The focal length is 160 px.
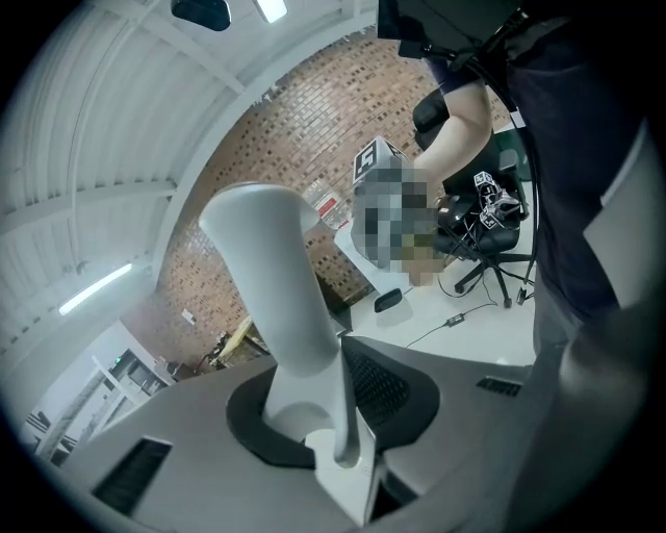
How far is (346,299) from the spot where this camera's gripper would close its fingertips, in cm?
193.2

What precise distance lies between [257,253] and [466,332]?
4.095 feet

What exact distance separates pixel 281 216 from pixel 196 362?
18.063ft

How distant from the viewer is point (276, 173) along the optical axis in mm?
1439

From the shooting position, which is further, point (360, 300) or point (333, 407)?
point (360, 300)

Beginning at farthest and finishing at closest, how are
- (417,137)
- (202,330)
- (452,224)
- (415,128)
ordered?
1. (202,330)
2. (415,128)
3. (417,137)
4. (452,224)

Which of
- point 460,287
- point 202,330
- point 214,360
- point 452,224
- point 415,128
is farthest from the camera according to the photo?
point 202,330

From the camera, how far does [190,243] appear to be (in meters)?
1.780

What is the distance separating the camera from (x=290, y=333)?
0.235 feet

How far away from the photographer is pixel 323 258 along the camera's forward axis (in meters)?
1.775

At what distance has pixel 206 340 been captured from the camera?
259.8 cm

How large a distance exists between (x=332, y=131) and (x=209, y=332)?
371.5 cm

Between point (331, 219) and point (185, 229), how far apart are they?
2024 mm

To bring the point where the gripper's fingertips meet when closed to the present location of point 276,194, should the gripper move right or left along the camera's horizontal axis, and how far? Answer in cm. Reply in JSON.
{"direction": "left", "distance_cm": 3.3}

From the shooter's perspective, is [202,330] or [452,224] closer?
[452,224]

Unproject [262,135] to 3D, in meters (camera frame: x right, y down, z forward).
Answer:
(-0.665, -1.285, 1.289)

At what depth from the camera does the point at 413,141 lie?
123.6cm

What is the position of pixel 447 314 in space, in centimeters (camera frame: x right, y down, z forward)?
(89.3, 40.0, 97.3)

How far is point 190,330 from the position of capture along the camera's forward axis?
2.541 m

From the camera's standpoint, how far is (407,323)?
3.961 ft

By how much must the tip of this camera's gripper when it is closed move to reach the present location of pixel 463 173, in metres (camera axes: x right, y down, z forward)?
(0.795, -0.576, 0.577)

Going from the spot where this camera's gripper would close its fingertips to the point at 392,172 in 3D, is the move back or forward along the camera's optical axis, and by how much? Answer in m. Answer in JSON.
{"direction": "forward", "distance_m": 0.072}

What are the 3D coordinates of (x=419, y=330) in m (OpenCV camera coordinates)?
(0.716, 0.540, 1.067)

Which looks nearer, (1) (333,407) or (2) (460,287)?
(1) (333,407)

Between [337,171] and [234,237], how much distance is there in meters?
1.603

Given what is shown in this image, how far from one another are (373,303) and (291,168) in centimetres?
170.0

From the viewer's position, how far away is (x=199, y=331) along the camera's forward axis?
250.6 cm
